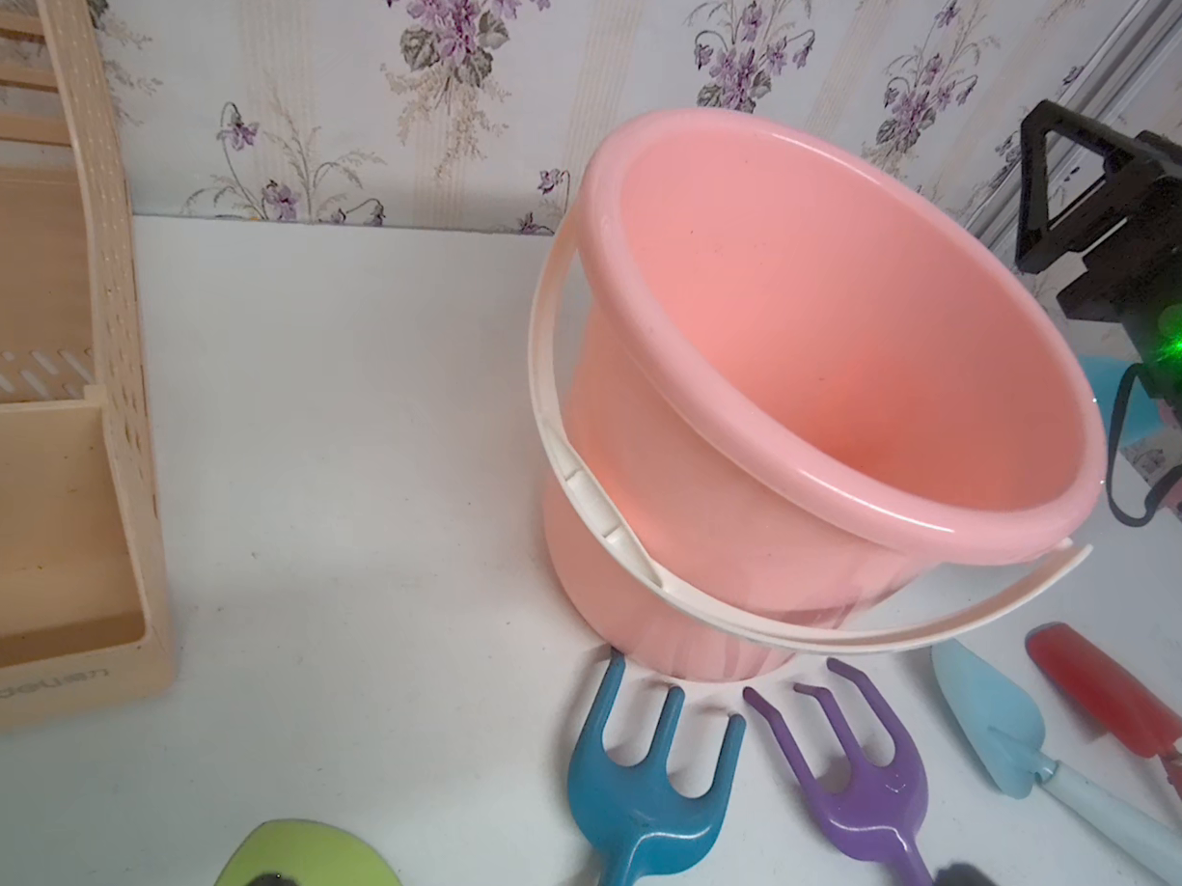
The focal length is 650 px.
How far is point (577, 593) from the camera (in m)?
0.317
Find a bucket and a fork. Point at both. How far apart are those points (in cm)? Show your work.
Bucket: at (801, 444), depth ~ 17.9 cm
Fork: at (872, 817), depth ~ 31.6 cm
Difference in the image plane ~ 16.9 cm
Depth difference = 31.6 - 17.9 = 13.7 cm
Total distance = sqrt(difference in the image plane**2 + depth difference**2) = sqrt(16.9**2 + 13.7**2) = 21.8 cm
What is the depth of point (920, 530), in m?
0.183
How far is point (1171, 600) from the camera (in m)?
0.540
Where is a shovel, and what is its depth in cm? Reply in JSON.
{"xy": [994, 709], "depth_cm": 39.1}
